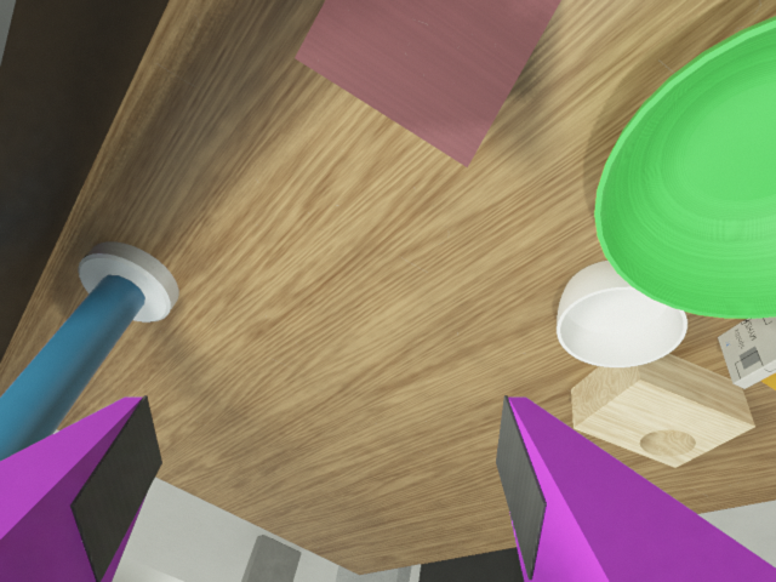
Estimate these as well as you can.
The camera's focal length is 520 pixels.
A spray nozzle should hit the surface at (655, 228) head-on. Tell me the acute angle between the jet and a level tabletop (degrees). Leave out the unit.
49
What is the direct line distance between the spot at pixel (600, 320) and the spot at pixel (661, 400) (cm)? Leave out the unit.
8.0
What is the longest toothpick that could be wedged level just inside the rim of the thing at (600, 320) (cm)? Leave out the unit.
8.3
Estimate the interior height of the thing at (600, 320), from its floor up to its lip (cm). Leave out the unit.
3.0
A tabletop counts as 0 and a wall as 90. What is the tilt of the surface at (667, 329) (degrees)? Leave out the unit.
82
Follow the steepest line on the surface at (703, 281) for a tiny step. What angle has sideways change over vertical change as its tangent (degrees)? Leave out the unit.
30
